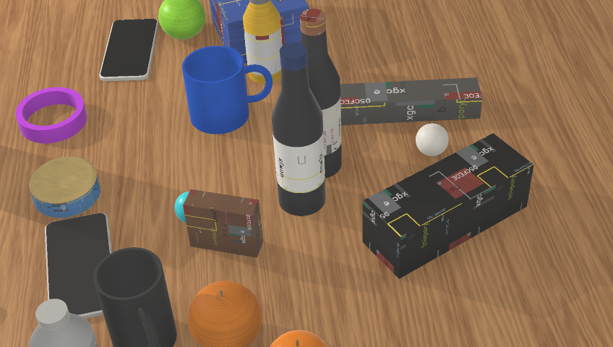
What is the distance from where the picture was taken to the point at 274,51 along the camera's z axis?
133.9cm

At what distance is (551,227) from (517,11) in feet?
1.524

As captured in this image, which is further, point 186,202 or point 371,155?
point 371,155

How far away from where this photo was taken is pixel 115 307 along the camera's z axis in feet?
3.141

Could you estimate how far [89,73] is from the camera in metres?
1.407

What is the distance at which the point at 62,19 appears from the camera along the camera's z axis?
4.968 ft

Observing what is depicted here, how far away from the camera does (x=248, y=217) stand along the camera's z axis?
108.1 centimetres

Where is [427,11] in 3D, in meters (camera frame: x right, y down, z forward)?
(0.191, -0.257, 1.491)

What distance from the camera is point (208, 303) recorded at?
0.988 metres

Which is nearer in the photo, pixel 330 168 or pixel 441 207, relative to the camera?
pixel 441 207

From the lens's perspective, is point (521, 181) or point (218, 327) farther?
point (521, 181)

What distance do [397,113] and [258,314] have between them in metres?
0.405

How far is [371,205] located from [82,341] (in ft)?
1.178

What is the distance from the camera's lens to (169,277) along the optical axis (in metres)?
1.110

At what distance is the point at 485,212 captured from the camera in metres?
1.119

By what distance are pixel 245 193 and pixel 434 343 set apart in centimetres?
32.5

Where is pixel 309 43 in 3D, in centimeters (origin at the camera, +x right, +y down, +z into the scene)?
(0.3, -15.1, 109.4)
